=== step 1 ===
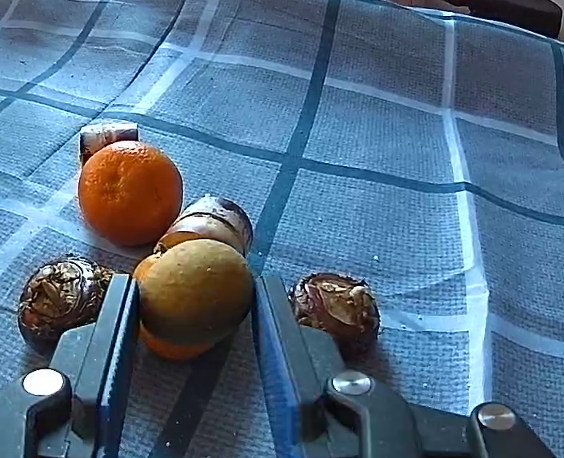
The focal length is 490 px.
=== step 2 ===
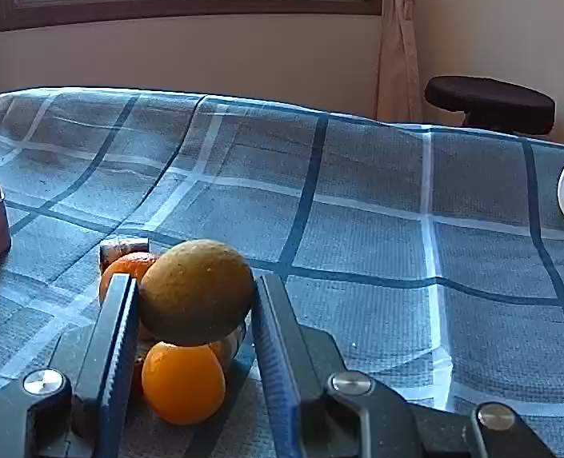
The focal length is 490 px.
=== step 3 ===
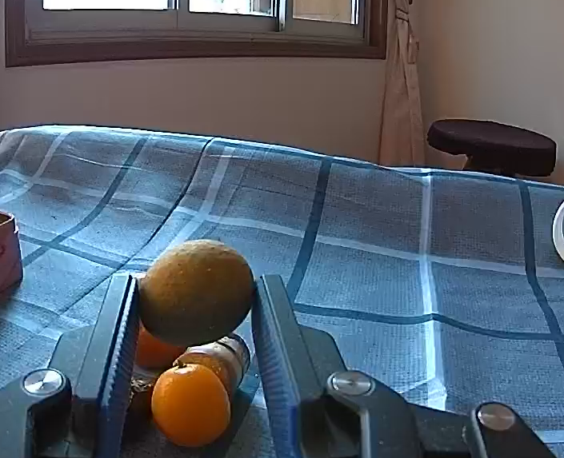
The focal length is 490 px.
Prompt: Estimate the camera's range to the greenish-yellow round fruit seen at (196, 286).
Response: 4.4 inches

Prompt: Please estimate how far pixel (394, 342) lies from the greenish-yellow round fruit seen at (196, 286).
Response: 9.0 inches

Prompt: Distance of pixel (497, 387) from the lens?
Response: 10.6 inches

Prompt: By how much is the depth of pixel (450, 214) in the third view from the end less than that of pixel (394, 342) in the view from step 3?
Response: 2.0 inches

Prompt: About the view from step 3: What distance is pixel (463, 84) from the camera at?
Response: 95.2 inches

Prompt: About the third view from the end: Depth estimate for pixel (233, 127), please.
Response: 12.2 inches

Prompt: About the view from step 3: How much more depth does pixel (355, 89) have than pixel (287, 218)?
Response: 72.1 inches

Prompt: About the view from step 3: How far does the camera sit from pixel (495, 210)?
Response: 17.4 inches

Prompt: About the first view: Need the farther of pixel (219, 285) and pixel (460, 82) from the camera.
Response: Pixel (460, 82)

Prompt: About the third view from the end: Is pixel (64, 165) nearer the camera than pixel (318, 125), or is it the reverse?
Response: Pixel (64, 165)

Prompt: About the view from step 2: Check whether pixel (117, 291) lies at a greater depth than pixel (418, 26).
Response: No

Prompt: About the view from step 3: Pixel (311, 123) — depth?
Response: 83.1 inches

